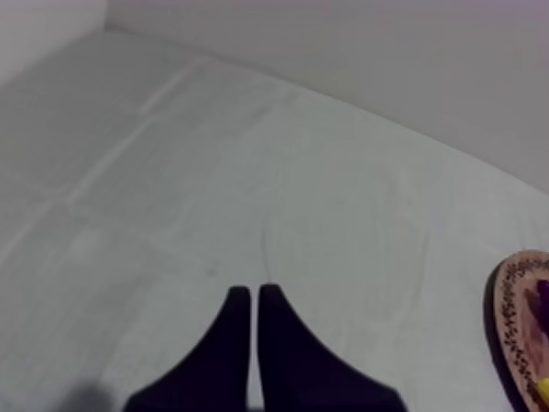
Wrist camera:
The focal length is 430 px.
Q: distance between the spot at (10, 225) and the spot at (207, 105) in centimetres? No need to be exact.

30

Can you tell how much farther the camera is from the spot at (407, 104) than from the spot at (396, 244) in centimetres? No need to be exact.

21

distance from camera to the spot at (10, 225) in centimetres? No need to be exact.

33

Who's farther from the camera here, the spot at (12, 382) or the spot at (207, 105)?

spot at (207, 105)

Which is the far one, the spot at (255, 162) or the spot at (378, 362)?

spot at (255, 162)

